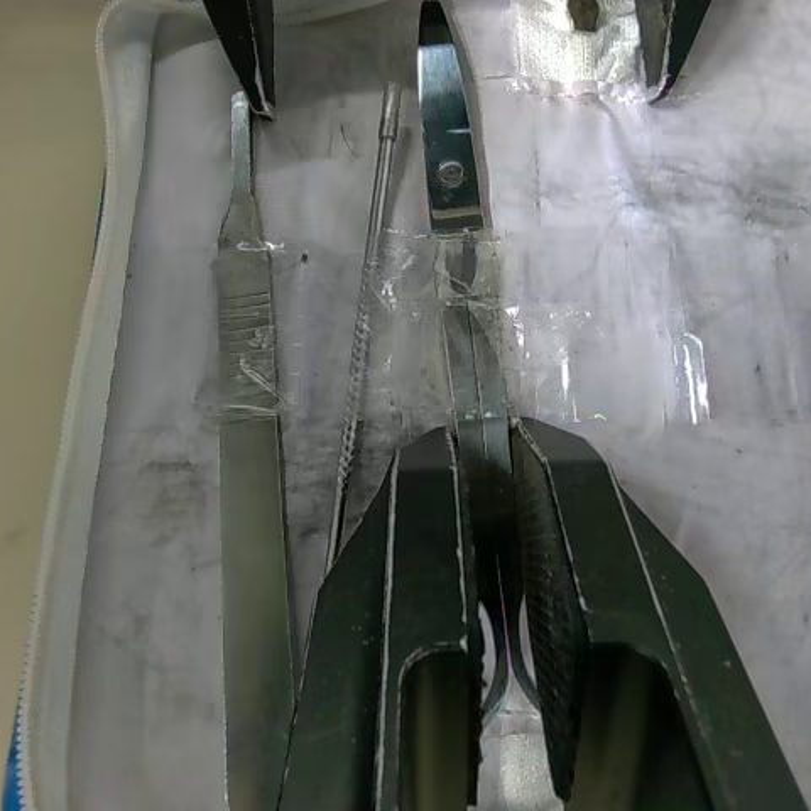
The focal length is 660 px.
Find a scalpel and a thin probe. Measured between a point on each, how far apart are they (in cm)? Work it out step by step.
Scalpel: at (249, 423), depth: about 11.4 cm
Thin probe: at (364, 321), depth: about 11.6 cm
Offset across the image: about 2.6 cm
Depth offset = 11.6 - 11.4 = 0.2 cm
Distance = sqrt(offset across the image^2 + depth offset^2) = sqrt(2.6^2 + 0.2^2) = 2.6 cm
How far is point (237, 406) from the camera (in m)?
0.114
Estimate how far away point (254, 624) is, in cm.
10.7
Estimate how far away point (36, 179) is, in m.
0.130
